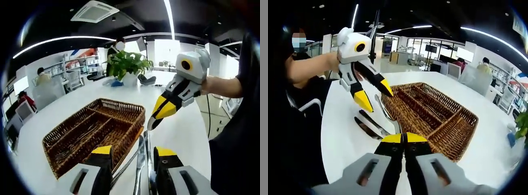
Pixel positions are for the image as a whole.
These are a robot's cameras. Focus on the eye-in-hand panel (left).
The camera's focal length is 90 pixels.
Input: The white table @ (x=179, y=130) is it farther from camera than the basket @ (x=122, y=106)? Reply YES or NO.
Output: NO
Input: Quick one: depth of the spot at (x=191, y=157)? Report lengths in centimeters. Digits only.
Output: 16.1
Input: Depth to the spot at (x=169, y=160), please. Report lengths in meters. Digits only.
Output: 0.067
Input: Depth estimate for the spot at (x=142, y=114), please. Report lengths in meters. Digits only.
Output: 0.273
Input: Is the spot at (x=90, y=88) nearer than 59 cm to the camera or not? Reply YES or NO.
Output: NO
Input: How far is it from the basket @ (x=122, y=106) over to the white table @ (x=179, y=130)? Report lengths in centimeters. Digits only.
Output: 24.2
